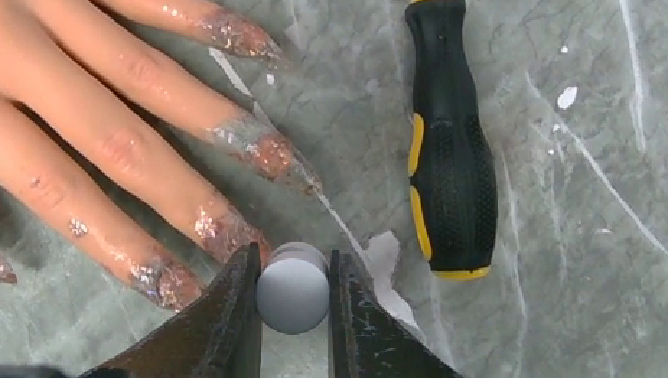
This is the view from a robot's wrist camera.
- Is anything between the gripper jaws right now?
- Yes, a small grey object with a round end is between the jaws.
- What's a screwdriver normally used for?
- It's for turning screws to tighten or loosen them.
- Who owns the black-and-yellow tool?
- Can't tell who owns it from the photo.
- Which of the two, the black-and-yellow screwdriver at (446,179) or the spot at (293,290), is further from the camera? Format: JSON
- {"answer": "black-and-yellow screwdriver"}
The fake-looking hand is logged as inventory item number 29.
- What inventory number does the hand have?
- The hand is inventory item number 29.
